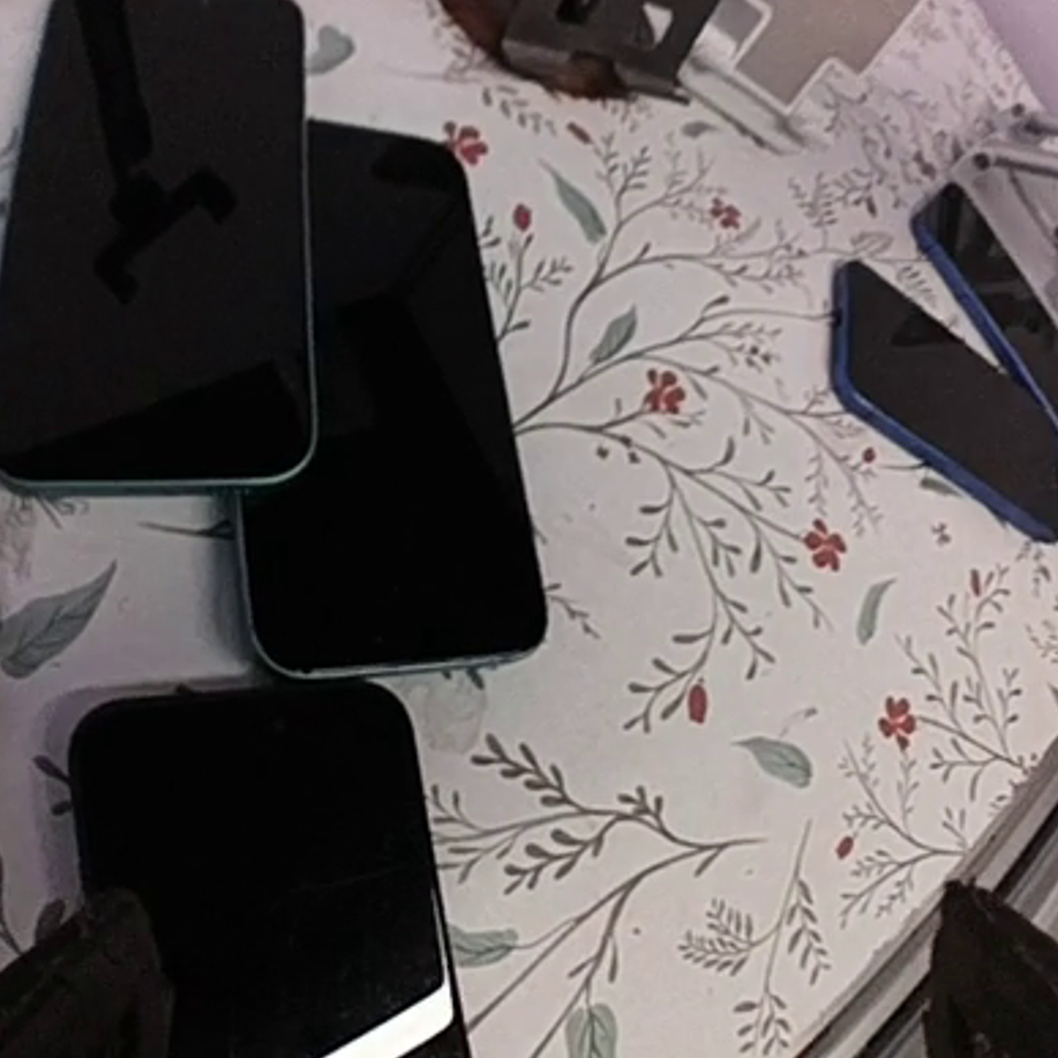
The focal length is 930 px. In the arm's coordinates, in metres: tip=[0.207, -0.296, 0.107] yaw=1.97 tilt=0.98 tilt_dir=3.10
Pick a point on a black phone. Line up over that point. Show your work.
Black phone: pixel (391, 557)
Spot straight below the gripper: (299, 904)
Error right in the picture ≈ 0.015 m
Error up in the picture ≈ 0.075 m
Picture right, in the arm's axes = (cos(yaw), sin(yaw)) = (cos(1.97), sin(1.97)) = (-0.389, 0.921)
Picture up, in the arm's axes = (-sin(yaw), cos(yaw)) = (-0.921, -0.389)
Move = error right × picture right + error up × picture up = 0.015 × (-0.389, 0.921) + 0.075 × (-0.921, -0.389) = (-0.075, -0.015) m
New position = tip + move = (0.207, -0.296) + (-0.075, -0.015) = (0.132, -0.311) m
Distance to move = √((-0.075)² + (-0.015)²) = 0.076 m
Lined up already (within 0.02 m)? 0.076 ≥ 0.02, so no
